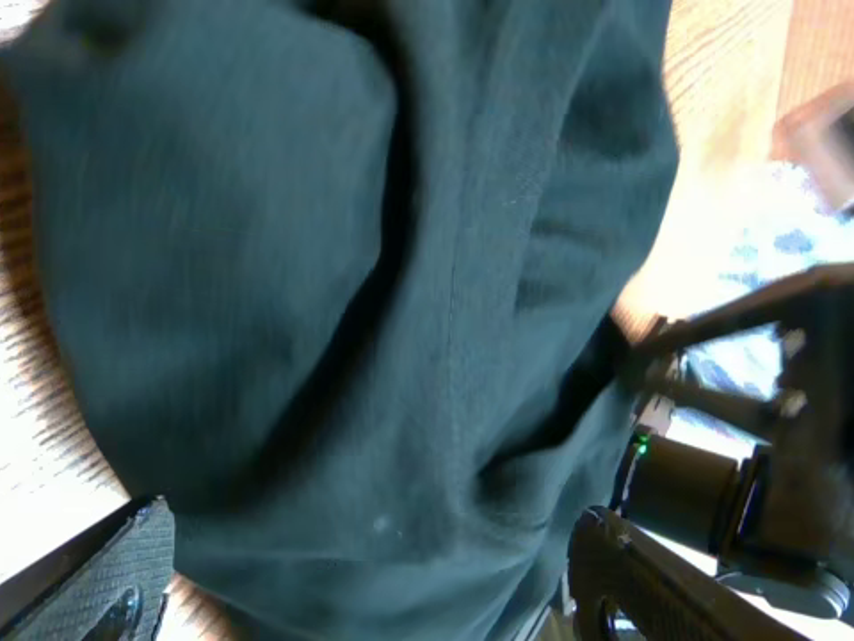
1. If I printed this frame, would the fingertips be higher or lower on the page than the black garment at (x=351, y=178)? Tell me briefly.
The fingertips are lower in the frame.
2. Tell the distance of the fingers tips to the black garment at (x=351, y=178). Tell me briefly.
About 2.9 in from the black garment at (x=351, y=178).
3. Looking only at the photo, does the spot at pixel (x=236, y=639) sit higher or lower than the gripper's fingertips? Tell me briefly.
The spot at pixel (x=236, y=639) is lower in the photo.
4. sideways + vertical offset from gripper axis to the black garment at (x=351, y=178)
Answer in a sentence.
Go 0.2 in to the left and 1.7 in up.
